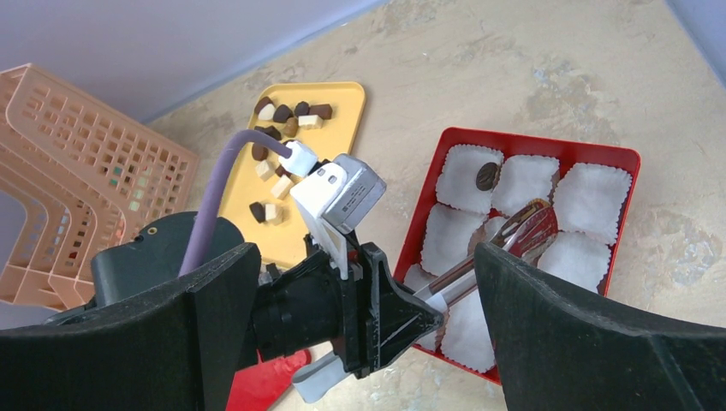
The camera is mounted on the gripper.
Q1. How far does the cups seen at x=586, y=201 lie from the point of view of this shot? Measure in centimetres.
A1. Roughly 39.2 cm

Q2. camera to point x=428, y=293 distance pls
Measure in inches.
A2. Roughly 12.9 in

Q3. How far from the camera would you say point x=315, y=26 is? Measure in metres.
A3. Roughly 0.689 m

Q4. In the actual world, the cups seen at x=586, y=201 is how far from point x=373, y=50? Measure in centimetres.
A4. Roughly 40.0 cm

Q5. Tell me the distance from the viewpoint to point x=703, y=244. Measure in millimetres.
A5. Roughly 350 mm

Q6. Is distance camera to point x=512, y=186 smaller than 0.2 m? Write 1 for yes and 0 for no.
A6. 0

